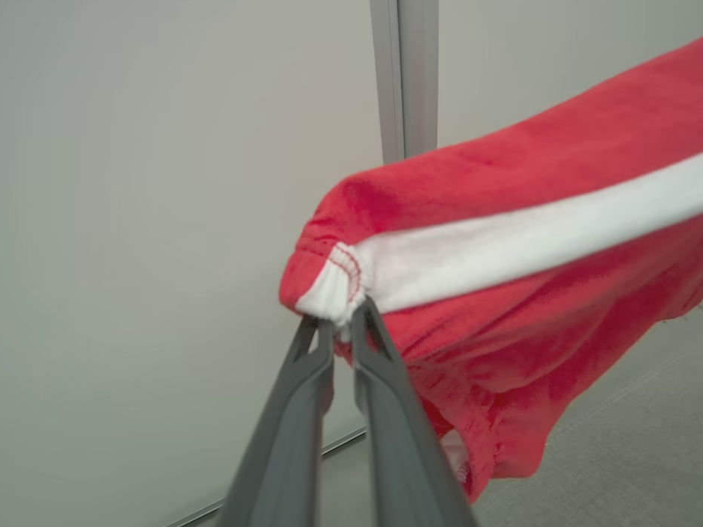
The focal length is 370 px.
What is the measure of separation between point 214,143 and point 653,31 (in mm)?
688

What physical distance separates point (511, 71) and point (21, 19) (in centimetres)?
49.8

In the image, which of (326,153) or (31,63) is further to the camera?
(326,153)

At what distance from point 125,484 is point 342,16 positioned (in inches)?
24.72

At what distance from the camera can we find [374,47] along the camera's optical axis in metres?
0.378

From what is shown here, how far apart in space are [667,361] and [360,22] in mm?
490

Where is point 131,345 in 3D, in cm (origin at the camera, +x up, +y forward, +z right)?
(-9.0, 39.3, -24.1)

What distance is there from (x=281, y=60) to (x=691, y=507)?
1.673 feet

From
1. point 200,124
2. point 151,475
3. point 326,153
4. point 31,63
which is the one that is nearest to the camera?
point 31,63

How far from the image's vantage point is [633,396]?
0.363 meters

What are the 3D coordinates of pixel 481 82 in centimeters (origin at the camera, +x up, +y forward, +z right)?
(22.5, 45.7, 16.1)

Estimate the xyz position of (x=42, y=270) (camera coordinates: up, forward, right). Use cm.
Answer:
(-0.6, 31.9, -27.7)

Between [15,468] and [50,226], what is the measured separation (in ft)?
1.002

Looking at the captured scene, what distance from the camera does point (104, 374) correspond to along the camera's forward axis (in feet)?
1.287

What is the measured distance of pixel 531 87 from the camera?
498mm

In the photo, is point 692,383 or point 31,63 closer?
point 31,63

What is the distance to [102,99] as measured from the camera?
0.290 m

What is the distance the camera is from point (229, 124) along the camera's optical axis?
34.4cm

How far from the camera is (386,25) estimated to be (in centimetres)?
37.2

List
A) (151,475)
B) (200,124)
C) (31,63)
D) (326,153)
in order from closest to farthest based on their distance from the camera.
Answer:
(31,63)
(200,124)
(326,153)
(151,475)

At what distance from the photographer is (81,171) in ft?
0.994

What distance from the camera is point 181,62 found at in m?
0.305

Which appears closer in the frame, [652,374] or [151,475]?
[652,374]
